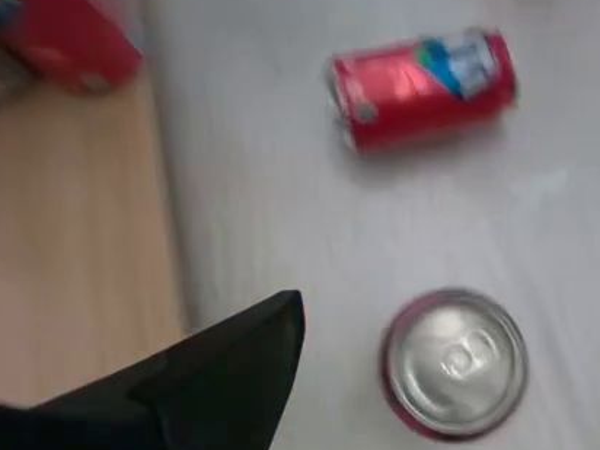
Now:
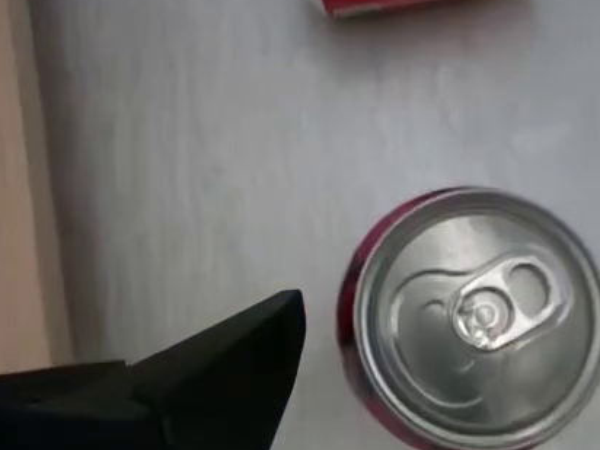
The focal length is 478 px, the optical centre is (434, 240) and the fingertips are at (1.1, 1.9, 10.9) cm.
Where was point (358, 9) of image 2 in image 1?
[378, 150]
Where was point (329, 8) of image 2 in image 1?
[360, 150]
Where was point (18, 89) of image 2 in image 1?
[165, 221]
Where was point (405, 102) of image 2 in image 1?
[415, 200]
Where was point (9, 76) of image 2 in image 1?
[159, 213]
